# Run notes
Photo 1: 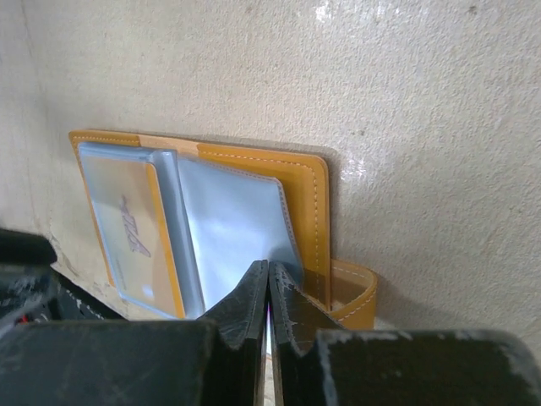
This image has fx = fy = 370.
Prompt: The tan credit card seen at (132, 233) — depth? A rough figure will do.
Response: Approx. 0.19 m

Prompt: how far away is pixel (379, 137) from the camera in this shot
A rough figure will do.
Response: Approx. 0.11 m

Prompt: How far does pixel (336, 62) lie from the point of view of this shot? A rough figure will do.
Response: Approx. 0.11 m

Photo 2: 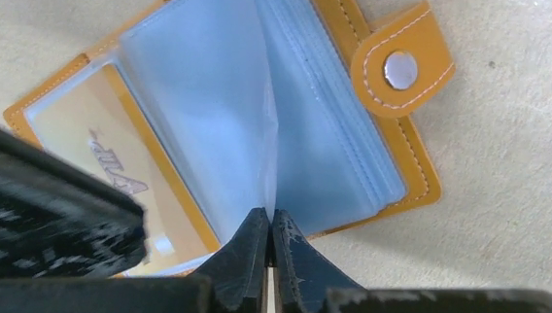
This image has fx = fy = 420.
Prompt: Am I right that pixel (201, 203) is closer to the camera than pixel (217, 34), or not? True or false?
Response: False

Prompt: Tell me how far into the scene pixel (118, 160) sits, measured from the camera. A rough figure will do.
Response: Approx. 0.18 m

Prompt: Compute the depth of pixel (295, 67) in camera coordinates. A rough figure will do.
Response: Approx. 0.13 m

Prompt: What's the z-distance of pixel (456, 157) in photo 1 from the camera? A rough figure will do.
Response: Approx. 0.10 m

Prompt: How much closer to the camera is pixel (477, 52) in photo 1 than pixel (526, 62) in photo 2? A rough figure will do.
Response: 0.03 m

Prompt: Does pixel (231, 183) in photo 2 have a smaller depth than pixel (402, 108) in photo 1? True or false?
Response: False

